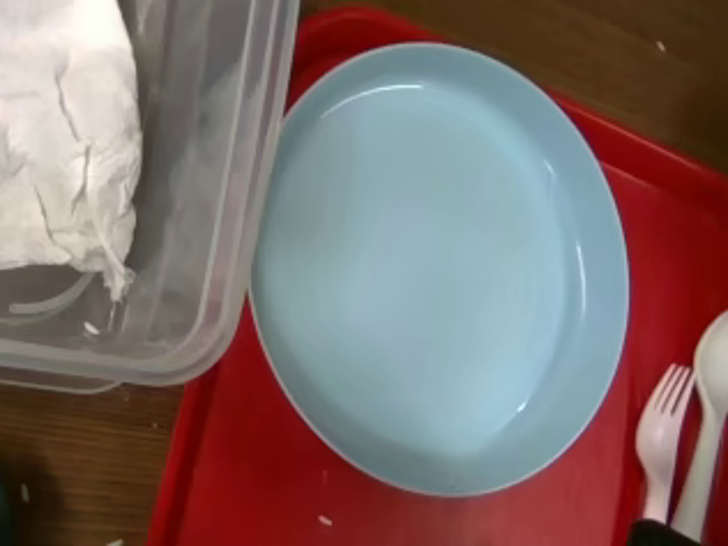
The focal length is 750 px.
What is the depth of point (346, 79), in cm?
30.4
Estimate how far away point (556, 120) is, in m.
0.33
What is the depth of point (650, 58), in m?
0.39
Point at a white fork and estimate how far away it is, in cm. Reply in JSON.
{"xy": [660, 427], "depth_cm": 35.3}
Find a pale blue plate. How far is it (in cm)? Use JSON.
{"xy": [438, 266], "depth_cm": 32.2}
